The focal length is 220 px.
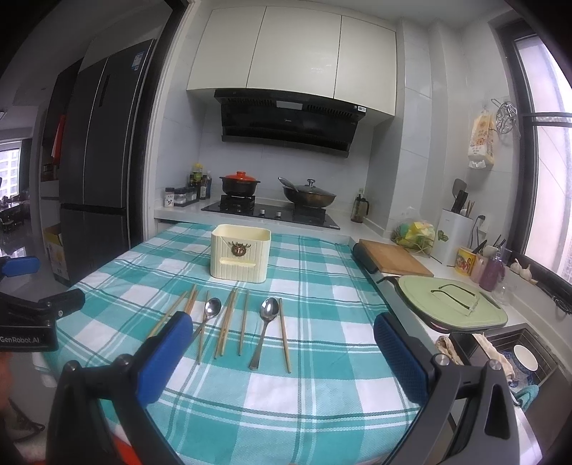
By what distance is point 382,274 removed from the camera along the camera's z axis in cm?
62.1

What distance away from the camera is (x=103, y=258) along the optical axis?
41.89 inches

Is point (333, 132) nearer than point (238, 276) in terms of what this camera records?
No

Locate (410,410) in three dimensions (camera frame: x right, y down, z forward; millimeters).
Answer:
(208, 264, 235)

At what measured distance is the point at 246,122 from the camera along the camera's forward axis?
1.244m

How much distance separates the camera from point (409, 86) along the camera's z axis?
828mm

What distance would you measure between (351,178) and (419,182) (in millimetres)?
566

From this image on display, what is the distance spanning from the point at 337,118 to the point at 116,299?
1.417 metres

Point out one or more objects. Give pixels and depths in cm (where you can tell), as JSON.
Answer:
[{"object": "chopsticks", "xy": [228, 322], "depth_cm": 42.2}, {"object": "green lid", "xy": [452, 302], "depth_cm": 44.0}, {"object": "sink", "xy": [549, 371]}, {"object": "wooden cutting board", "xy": [393, 261], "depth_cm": 69.5}]

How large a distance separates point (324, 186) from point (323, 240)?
2.083ft

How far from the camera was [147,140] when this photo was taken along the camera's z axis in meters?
0.842

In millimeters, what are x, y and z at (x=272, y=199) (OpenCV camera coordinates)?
(-68, -351, 1572)

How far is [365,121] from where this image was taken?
1272mm

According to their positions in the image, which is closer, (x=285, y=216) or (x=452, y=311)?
(x=452, y=311)

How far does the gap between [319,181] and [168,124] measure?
1074mm

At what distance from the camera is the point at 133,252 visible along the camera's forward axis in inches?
25.03

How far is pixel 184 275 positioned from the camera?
0.572 meters

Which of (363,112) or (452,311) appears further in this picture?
(363,112)
